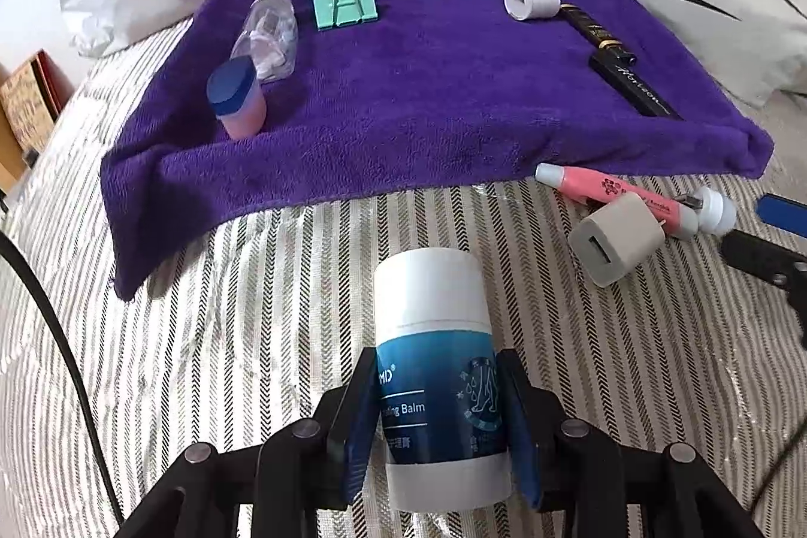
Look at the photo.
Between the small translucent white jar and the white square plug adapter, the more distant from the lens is the small translucent white jar.
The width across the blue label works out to 3 cm.
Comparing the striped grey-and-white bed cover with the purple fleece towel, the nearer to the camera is the striped grey-and-white bed cover.
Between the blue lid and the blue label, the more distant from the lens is the blue lid.
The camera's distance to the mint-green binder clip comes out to 20 cm.
